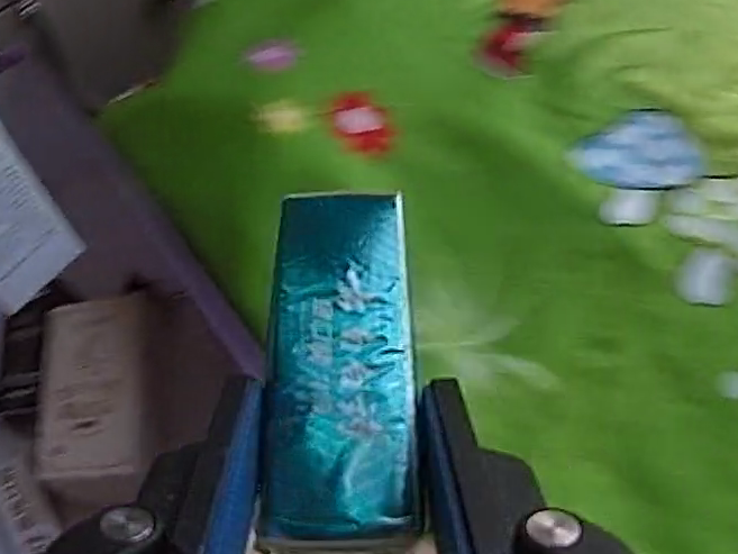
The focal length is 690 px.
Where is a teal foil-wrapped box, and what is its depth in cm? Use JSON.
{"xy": [336, 491], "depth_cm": 10.2}
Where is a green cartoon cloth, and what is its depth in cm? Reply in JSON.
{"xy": [680, 157], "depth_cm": 25.9}
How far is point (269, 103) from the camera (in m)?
0.276
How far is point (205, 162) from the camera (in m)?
0.275
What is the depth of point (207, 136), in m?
0.278
